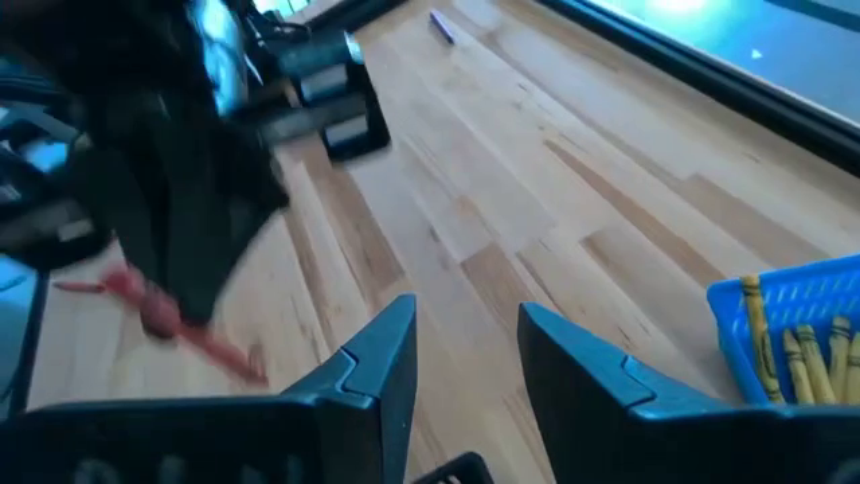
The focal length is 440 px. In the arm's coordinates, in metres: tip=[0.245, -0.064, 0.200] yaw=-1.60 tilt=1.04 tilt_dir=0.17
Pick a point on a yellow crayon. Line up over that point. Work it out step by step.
Yellow crayon: at (766, 367)
Where the gripper would land: (564, 468)
Gap right in the image: about 0.119 m
Gap up in the image: about 0.037 m
Image right, in the arm's axes = (cos(yaw), sin(yaw)) = (cos(-1.60), sin(-1.60)) = (-0.029, -1.000)
Image up, in the arm's axes = (-sin(yaw), cos(yaw)) = (1.000, -0.029)
Move = gap right * image right + gap up * image up = 0.119 * (-0.029, -1.000) + 0.037 * (1.000, -0.029) = (0.034, -0.120) m
Goal = tip + move = (0.245, -0.064) + (0.034, -0.120) = (0.279, -0.184) m
Length of the move = sqrt(0.034^2 + (-0.120)^2) = 0.125 m
Already lined up (within 0.02 m)? 0.125 >= 0.02, so no
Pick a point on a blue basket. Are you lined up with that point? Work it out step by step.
Blue basket: at (810, 293)
Where the gripper would land: (564, 468)
Gap right in the image: about 0.154 m
Gap up in the image: about 0.075 m
Image right, in the arm's axes = (cos(yaw), sin(yaw)) = (cos(-1.60), sin(-1.60)) = (-0.029, -1.000)
Image up, in the arm's axes = (-sin(yaw), cos(yaw)) = (1.000, -0.029)
Move = gap right * image right + gap up * image up = 0.154 * (-0.029, -1.000) + 0.075 * (1.000, -0.029) = (0.071, -0.156) m
Goal = tip + move = (0.245, -0.064) + (0.071, -0.156) = (0.316, -0.220) m
Length of the move = sqrt(0.071^2 + (-0.156)^2) = 0.171 m
Lined up (within 0.02 m)? 0.171 >= 0.02, so no
